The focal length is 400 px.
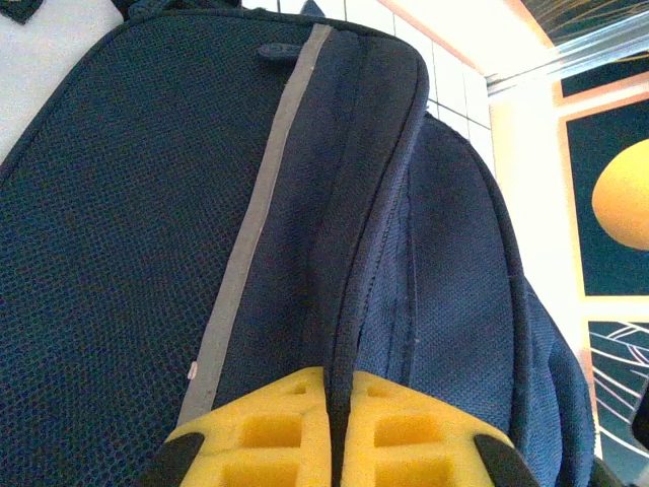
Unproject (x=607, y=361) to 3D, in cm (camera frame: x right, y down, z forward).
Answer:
(47.4, 19.2, 66.0)

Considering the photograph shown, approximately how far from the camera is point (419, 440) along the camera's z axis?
0.231 ft

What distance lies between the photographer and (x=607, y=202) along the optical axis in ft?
2.175

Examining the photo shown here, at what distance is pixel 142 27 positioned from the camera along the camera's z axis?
0.754 ft

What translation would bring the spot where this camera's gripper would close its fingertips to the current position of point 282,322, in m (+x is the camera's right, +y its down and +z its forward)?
(-0.014, -0.010, 0.033)

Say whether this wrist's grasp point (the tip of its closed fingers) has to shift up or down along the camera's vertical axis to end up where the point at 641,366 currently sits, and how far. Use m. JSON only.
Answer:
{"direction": "down", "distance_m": 0.158}

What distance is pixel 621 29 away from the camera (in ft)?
2.063

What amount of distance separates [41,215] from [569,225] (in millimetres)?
767

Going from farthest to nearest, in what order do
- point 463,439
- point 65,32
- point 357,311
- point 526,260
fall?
point 526,260
point 65,32
point 357,311
point 463,439

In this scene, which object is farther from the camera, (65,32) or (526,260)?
(526,260)

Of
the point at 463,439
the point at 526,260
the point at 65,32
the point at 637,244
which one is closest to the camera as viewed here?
the point at 463,439

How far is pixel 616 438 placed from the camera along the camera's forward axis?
65.2cm

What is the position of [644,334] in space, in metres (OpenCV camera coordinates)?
(0.510, 0.140, 0.630)

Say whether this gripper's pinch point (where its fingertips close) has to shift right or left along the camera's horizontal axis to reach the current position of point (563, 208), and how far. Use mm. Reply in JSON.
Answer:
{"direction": "right", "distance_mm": 426}

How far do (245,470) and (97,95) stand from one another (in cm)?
21.4

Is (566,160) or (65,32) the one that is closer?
(65,32)

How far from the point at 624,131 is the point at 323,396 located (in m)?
0.784

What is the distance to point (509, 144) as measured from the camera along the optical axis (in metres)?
0.766

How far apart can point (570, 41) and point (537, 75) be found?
0.068 meters

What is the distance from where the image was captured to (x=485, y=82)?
29.01 inches

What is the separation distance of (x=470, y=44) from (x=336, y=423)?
0.711 metres

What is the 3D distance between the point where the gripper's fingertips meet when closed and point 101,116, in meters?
0.184

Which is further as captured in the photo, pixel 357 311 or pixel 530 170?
pixel 530 170

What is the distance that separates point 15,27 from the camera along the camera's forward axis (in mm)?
231

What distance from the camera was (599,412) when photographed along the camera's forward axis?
0.666 meters

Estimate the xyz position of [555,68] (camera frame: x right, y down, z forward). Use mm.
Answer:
(407, -310, 694)

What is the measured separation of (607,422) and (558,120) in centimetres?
52.3
